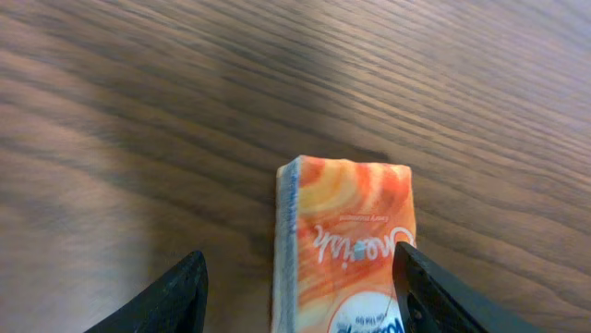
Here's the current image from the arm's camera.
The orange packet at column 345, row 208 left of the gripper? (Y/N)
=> N
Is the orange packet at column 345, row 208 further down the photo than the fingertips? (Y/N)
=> N
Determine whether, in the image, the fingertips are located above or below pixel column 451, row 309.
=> above
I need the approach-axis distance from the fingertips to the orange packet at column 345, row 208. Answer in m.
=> 0.027
